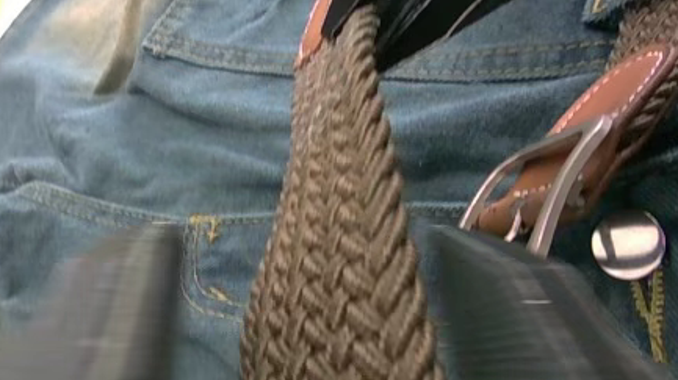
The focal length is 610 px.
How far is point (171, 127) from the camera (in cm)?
28.0
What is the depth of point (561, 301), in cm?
6.9
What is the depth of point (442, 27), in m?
0.12
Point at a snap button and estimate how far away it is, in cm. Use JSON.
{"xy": [628, 238], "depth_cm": 14.6}
